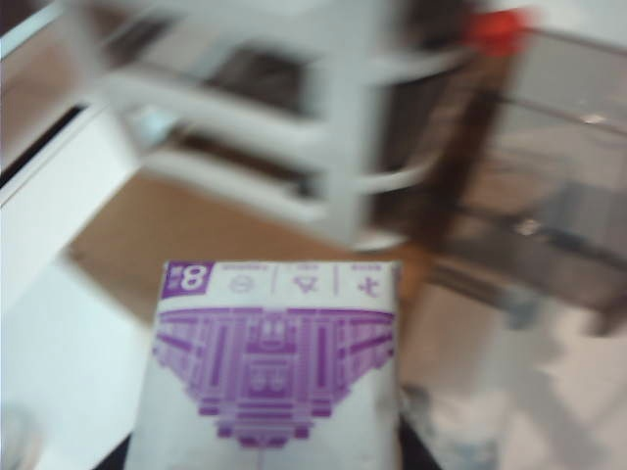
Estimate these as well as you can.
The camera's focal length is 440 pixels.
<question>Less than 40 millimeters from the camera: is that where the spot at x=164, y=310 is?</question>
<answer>no</answer>
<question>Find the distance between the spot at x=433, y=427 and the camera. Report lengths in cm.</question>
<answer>Depth: 25.5 centimeters.</answer>
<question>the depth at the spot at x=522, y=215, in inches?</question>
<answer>Looks like 12.8 inches.</answer>
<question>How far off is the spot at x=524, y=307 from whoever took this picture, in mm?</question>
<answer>The camera is 288 millimeters from the spot at x=524, y=307.</answer>
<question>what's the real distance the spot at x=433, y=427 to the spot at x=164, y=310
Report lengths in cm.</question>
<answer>I'd say 21.4 centimeters.</answer>
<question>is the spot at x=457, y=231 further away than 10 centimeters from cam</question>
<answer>yes</answer>
